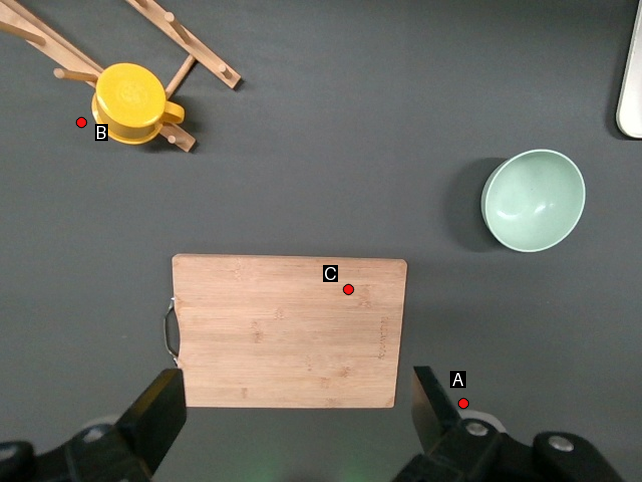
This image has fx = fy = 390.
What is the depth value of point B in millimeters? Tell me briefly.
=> Roughly 504 millimetres.
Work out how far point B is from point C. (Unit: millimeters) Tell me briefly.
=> Straight line: 422 millimetres.
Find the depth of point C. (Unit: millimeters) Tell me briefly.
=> Somewhere near 560 millimetres.
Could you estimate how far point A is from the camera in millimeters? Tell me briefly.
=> Estimated at 627 millimetres.
